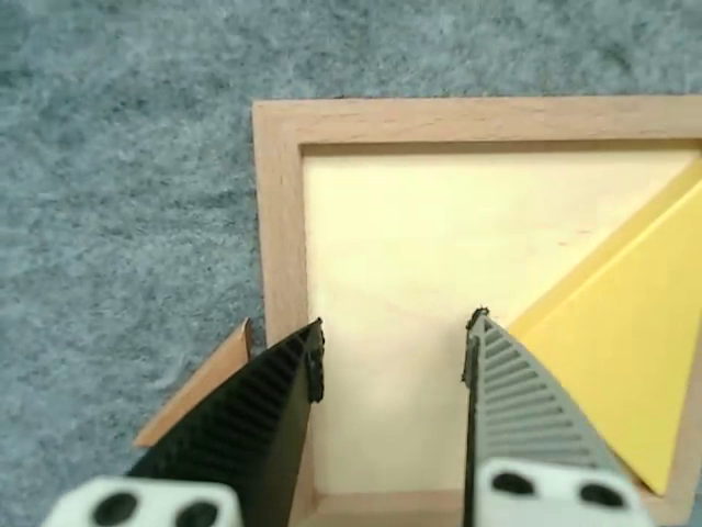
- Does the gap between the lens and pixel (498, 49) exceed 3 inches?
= yes
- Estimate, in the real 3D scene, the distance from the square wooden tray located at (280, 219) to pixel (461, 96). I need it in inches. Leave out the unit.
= 2.1
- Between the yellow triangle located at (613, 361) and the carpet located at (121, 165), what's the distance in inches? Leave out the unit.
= 5.3
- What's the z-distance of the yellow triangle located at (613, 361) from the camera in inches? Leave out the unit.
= 5.1
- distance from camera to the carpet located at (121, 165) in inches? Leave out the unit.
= 4.9
